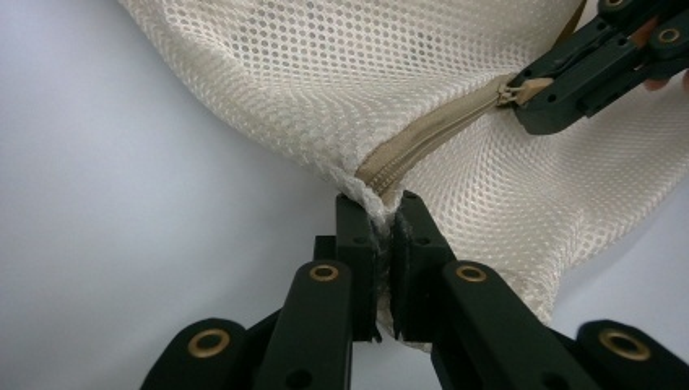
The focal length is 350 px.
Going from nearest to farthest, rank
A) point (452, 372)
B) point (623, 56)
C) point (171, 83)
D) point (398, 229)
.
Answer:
point (452, 372) → point (398, 229) → point (623, 56) → point (171, 83)

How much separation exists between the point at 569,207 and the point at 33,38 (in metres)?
0.298

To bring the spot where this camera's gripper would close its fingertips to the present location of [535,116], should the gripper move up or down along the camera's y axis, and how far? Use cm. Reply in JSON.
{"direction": "up", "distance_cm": 3.9}

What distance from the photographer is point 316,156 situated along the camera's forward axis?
10.0 cm

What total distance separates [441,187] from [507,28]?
100 millimetres

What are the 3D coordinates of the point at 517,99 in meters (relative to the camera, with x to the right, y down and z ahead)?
(0.070, -0.039, 0.142)

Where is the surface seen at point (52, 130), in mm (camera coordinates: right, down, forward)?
(-142, -31, 170)

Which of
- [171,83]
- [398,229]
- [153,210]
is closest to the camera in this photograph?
[398,229]

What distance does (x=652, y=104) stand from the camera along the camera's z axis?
0.202 m

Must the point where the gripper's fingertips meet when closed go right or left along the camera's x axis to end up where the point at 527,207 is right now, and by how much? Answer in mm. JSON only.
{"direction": "right", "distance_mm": 72}

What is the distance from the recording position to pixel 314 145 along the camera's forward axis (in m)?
0.100

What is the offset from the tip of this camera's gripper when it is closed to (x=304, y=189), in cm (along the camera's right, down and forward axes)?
(-2.8, -1.0, 5.3)

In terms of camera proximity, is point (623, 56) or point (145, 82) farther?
point (145, 82)

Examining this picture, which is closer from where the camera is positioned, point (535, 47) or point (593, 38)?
point (593, 38)

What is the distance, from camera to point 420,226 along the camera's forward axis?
0.273 feet

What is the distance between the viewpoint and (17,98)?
0.178 m

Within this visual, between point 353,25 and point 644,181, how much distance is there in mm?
162

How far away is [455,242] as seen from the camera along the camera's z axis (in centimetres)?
13.9

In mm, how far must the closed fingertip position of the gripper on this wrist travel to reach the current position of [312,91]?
68

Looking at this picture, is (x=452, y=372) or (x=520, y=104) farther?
(x=520, y=104)

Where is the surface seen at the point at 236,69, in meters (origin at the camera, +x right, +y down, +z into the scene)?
(-0.045, -0.052, 0.146)

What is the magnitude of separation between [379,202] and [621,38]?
116 mm

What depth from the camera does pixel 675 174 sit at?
0.175 m

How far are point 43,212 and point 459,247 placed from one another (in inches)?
6.89

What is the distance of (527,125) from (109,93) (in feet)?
0.670

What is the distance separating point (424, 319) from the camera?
7.9 cm

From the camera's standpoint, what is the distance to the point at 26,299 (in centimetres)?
13.3
